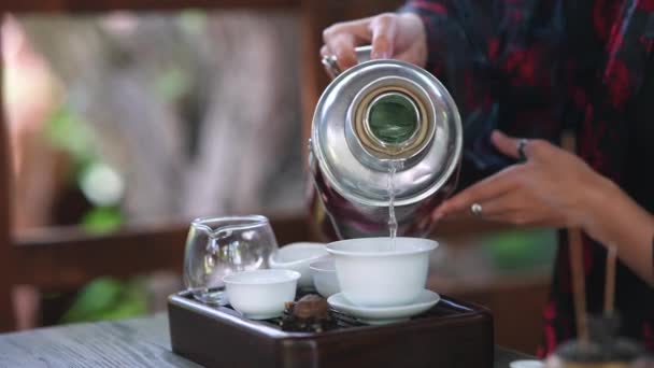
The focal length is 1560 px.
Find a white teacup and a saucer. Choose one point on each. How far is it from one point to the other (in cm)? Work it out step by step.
White teacup: at (382, 269), depth ≈ 142.2 cm
Saucer: at (384, 311), depth ≈ 142.8 cm
Offset across the image ≈ 3.9 cm
Depth offset = 142.8 − 142.2 = 0.6 cm
Straight-line distance = √(offset across the image² + depth offset²) = √(3.9² + 0.6²) = 3.9 cm
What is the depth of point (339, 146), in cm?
157.1
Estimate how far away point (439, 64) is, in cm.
181.0
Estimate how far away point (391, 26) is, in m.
1.732
